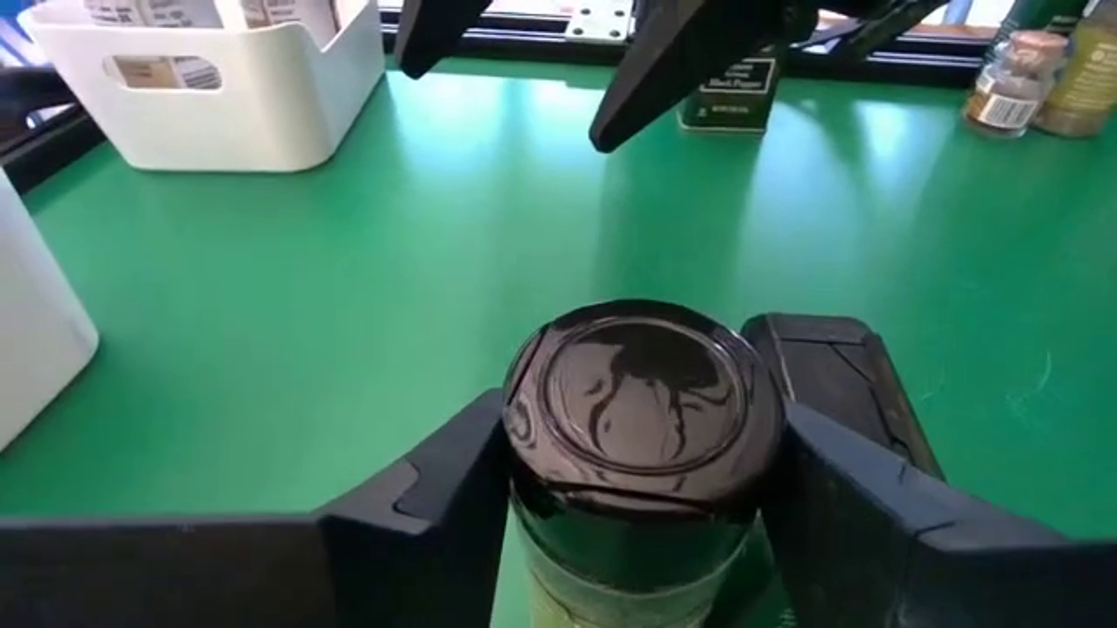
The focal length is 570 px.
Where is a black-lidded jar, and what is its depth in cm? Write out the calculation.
Pixel: (646, 407)
Opposite edges: (513, 464), (768, 464)
Size in the image = 768 − 513 = 255 px
True size ≈ 3.6 cm
Depth = focal length × true size / size in the image = 570 × 3.6 / 255 = 8.0 cm
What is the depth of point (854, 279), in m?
0.268
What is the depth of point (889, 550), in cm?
6.3
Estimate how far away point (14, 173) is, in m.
0.311
